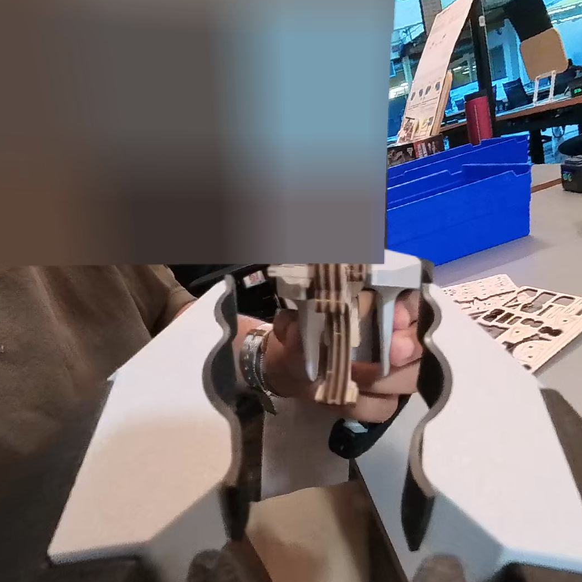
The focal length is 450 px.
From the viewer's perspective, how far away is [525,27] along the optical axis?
2595 mm

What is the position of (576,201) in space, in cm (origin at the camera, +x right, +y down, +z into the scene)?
(49.8, -14.9, 74.2)

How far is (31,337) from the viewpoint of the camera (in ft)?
0.74

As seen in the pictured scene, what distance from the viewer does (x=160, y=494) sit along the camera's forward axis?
6.9cm

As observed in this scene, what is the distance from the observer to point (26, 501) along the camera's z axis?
0.07 metres

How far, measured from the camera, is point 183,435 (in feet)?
0.26

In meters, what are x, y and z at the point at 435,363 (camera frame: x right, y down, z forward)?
(0.033, 0.017, 0.097)

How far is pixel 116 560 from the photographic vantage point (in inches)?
2.38

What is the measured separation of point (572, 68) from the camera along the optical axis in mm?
2956

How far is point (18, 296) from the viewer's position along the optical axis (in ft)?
0.77

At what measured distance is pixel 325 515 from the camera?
0.28m

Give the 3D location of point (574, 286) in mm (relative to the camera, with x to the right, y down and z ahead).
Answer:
(303, -1, 448)
